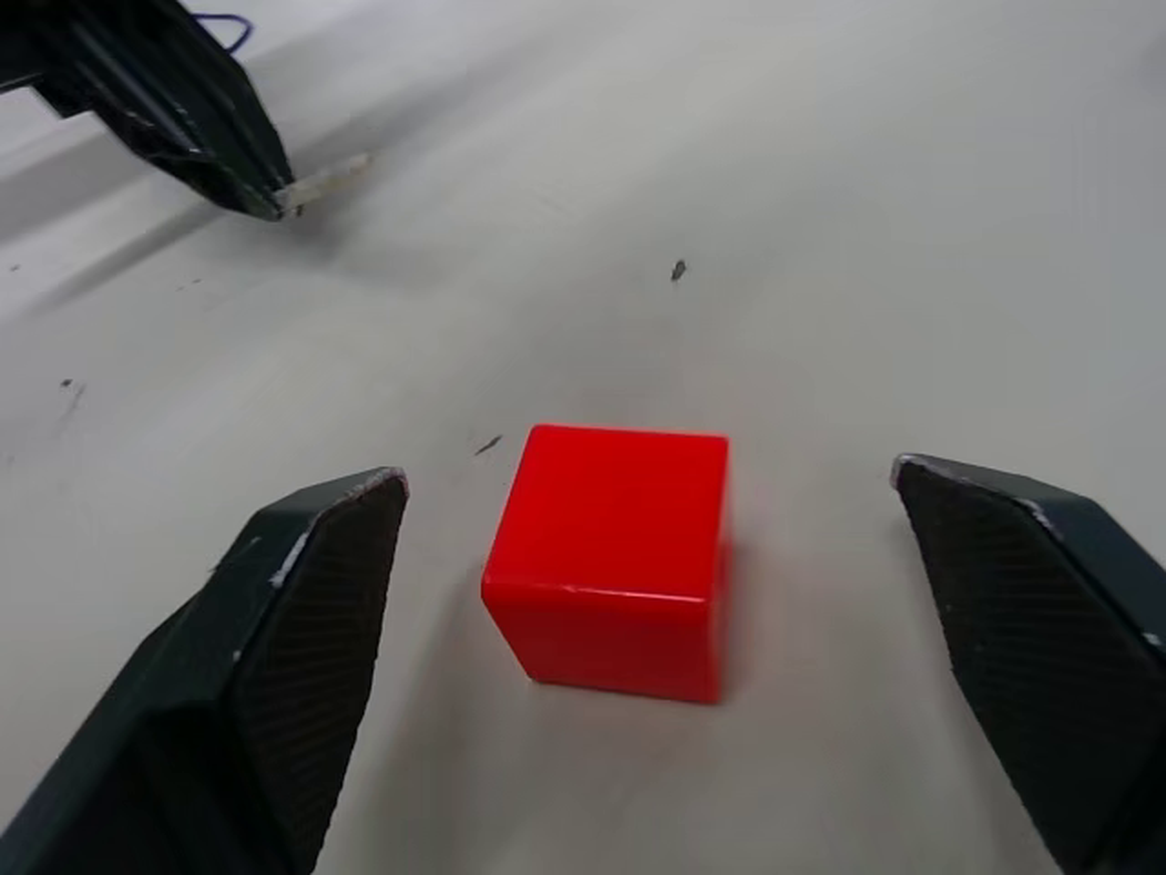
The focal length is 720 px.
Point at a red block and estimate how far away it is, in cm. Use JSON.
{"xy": [613, 555], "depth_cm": 9.0}
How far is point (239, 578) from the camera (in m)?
0.066
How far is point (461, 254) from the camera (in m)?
0.192
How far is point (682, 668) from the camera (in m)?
0.095
